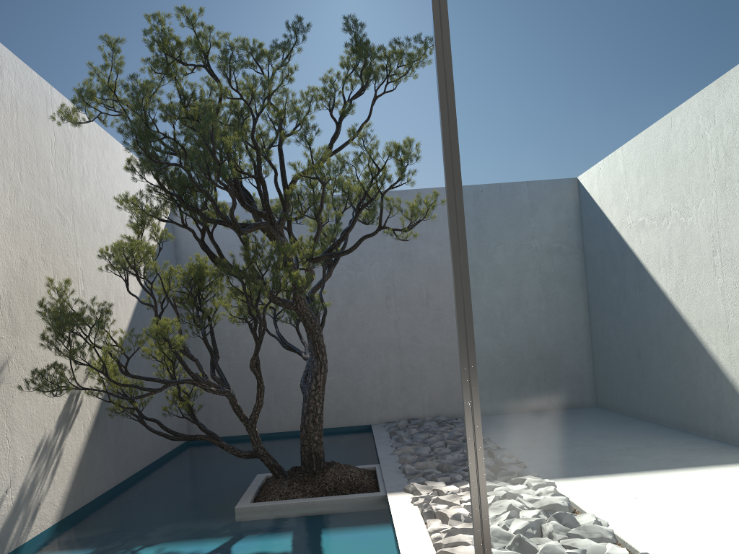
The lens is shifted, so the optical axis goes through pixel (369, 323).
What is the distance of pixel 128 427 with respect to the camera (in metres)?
5.53

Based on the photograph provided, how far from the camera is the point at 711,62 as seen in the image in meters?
1.75

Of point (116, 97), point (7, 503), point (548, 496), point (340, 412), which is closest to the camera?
point (548, 496)

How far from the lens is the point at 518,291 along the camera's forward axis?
5.63ft

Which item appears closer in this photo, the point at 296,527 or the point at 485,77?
the point at 485,77

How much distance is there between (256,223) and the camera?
408cm

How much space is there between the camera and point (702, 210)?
1.74 metres

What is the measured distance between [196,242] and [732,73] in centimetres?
654

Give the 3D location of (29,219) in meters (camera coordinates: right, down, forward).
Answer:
(-2.17, -0.66, 4.08)

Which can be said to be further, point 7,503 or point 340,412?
point 340,412

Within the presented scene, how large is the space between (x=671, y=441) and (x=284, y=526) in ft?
8.62

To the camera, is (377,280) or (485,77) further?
(377,280)

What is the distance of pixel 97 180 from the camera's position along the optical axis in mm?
5261

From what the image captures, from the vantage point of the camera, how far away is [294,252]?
3.89 metres

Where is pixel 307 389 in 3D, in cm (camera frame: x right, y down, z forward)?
(-44, 47, 456)

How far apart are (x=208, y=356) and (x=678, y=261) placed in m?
6.42

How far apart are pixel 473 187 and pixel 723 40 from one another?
80 centimetres

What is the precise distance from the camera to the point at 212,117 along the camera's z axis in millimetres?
3407

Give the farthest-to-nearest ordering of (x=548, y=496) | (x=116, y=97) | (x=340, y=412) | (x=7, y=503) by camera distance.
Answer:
(x=340, y=412) → (x=116, y=97) → (x=7, y=503) → (x=548, y=496)

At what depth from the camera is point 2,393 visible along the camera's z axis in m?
3.61

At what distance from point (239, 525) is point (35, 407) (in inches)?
57.8

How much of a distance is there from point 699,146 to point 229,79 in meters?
2.78

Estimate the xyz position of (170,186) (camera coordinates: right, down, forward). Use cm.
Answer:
(-122, -84, 392)
